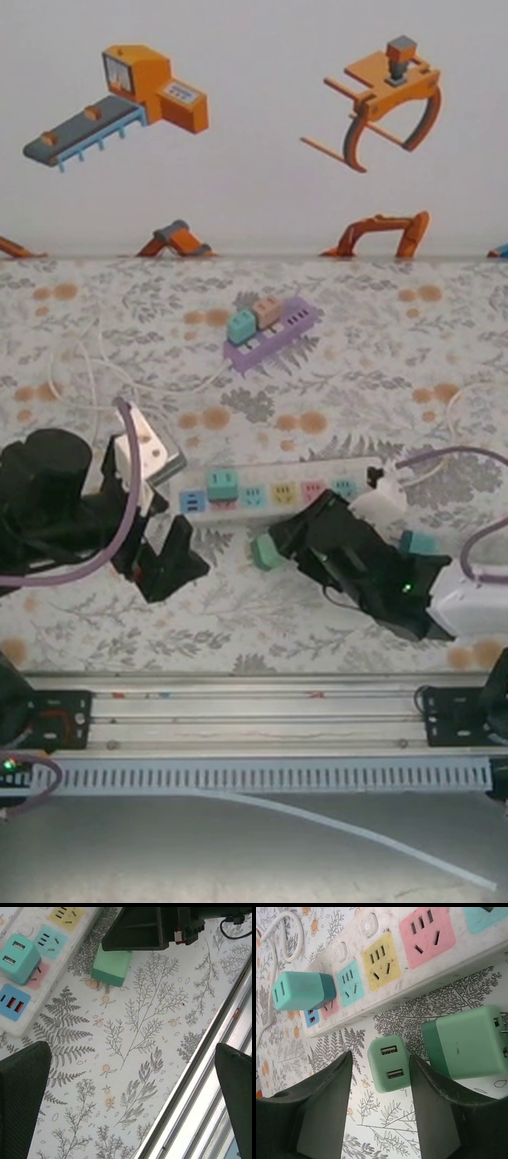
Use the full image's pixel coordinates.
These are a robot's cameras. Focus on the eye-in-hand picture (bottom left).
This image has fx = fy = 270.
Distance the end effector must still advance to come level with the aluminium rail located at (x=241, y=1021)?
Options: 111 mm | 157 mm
157 mm
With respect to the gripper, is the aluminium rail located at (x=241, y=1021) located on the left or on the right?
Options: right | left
right
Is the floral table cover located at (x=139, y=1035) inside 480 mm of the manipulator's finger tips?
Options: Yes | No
Yes
